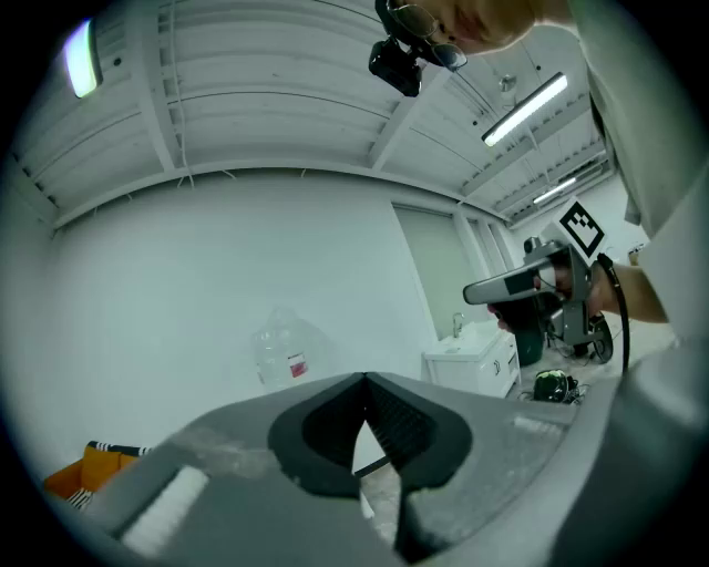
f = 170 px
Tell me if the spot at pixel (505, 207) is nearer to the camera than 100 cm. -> Nope
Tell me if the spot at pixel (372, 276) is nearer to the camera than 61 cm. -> Nope
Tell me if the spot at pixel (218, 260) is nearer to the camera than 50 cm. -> Nope
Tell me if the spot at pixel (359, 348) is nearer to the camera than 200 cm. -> Yep
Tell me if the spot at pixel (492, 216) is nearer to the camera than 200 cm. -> Nope
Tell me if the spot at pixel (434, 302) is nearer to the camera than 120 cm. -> Nope
